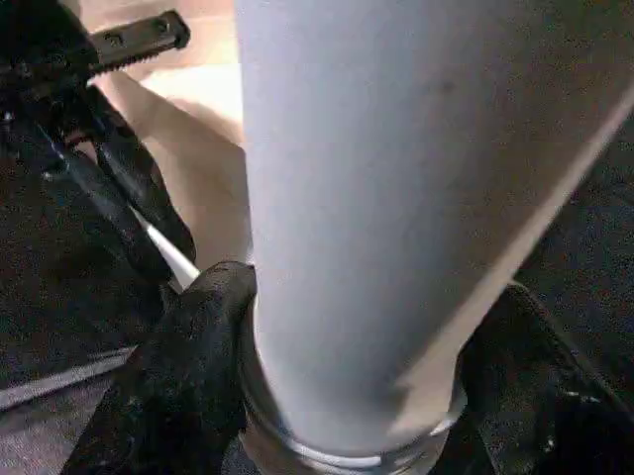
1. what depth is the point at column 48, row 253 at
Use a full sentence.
The point at column 48, row 253 appears at a camera distance of 20.9 cm.
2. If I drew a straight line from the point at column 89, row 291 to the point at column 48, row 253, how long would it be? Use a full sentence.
distance from the point at column 89, row 291 to the point at column 48, row 253 is roughly 3.9 cm
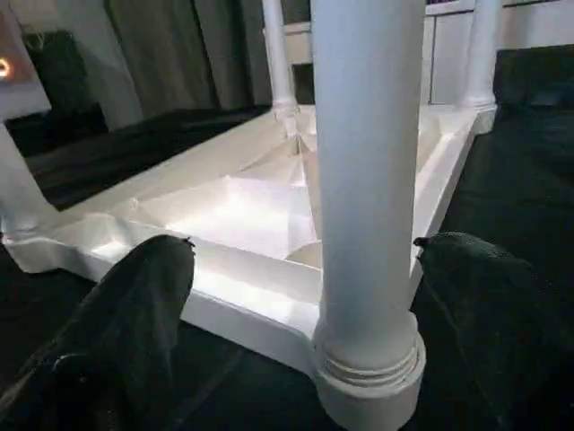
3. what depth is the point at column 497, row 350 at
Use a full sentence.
The point at column 497, row 350 appears at a camera distance of 7.2 cm.
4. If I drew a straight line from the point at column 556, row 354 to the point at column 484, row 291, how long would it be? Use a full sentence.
distance from the point at column 556, row 354 to the point at column 484, row 291 is roughly 1.9 cm
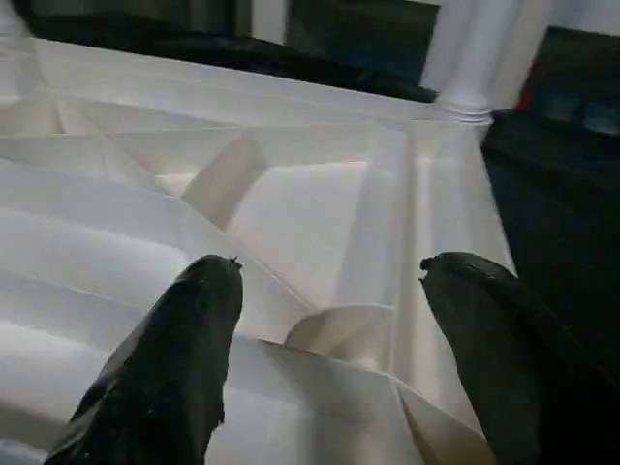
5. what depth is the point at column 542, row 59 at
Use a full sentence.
The point at column 542, row 59 appears at a camera distance of 54.5 cm.
